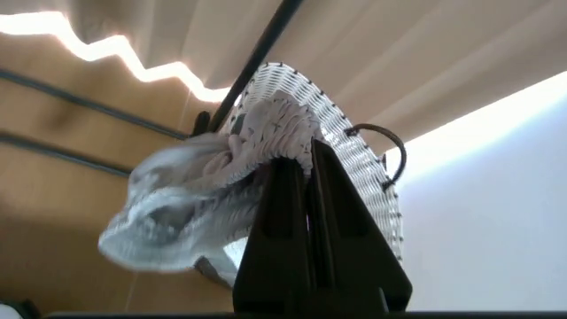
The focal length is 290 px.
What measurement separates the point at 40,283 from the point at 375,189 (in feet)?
2.455

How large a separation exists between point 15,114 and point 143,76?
12.57 inches

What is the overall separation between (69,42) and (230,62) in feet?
1.459

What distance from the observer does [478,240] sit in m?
0.858

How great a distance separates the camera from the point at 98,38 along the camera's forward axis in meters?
0.809

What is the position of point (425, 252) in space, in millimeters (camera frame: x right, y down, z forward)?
(491, 319, 984)

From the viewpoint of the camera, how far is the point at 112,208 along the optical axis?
28.12 inches

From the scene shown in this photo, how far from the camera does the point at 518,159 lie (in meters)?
0.807

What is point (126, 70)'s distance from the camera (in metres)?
0.834

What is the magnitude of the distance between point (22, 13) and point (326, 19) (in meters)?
0.796

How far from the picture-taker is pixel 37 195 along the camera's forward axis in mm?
646

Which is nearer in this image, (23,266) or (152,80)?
(23,266)

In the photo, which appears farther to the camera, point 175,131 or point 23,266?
point 175,131

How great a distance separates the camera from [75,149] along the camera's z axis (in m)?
0.711

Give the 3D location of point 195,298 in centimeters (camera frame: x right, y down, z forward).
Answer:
(-23.3, 36.5, 75.3)

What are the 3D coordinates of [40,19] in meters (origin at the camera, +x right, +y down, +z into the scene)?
(-0.647, -0.374, 0.749)

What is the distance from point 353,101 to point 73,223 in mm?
900

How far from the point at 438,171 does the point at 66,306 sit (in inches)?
44.41

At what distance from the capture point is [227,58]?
88.6 centimetres

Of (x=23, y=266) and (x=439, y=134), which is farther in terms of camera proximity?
(x=439, y=134)

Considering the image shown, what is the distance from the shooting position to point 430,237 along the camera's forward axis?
98.0cm
